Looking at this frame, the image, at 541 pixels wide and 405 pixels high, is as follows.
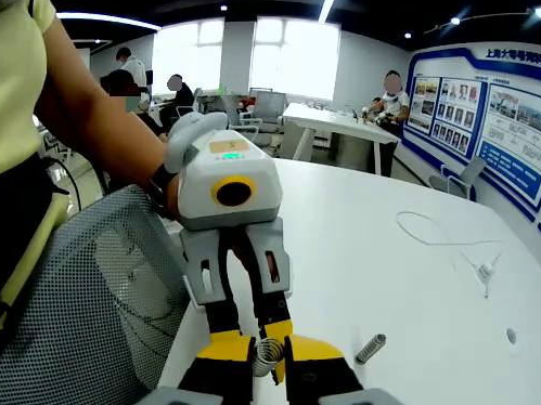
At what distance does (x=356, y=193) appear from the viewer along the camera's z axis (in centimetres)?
62.7

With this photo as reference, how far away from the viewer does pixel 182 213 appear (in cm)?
15.8

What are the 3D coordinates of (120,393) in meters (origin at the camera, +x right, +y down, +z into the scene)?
(-0.172, 0.207, 0.145)

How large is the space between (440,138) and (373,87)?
6.050ft

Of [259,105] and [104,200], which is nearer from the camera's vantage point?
[104,200]

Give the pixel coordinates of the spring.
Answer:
[267, 358]

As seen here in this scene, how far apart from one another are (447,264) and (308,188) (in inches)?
15.91

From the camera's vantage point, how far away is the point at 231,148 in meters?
0.15

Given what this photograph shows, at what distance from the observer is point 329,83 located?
4.00 m

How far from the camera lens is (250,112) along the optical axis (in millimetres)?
3169

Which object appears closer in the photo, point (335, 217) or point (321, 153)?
point (335, 217)

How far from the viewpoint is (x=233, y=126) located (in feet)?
7.59

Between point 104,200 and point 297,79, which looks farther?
point 297,79

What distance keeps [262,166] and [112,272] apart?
205 mm

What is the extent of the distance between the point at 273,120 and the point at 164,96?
2.83 m

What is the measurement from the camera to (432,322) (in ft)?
0.83

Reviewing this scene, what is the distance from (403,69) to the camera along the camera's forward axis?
354.7 cm

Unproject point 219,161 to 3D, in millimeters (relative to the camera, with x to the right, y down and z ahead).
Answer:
(-31, -25, 136)

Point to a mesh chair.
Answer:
(84, 319)
